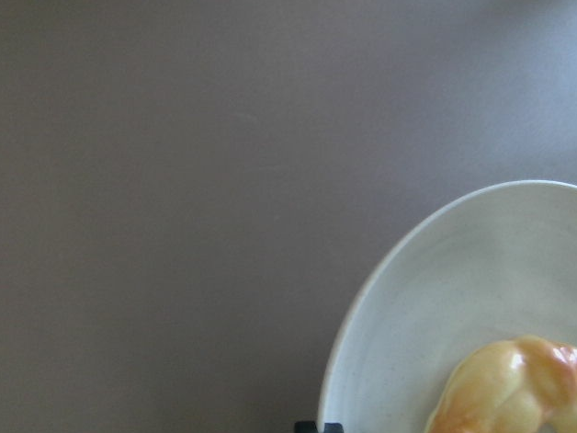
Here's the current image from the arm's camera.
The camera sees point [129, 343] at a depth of 17.2 cm.
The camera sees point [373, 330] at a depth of 18.0 cm.
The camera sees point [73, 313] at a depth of 16.9 cm.
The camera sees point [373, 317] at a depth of 18.0 cm.
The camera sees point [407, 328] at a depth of 18.5 cm.
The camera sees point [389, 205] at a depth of 21.8 cm.
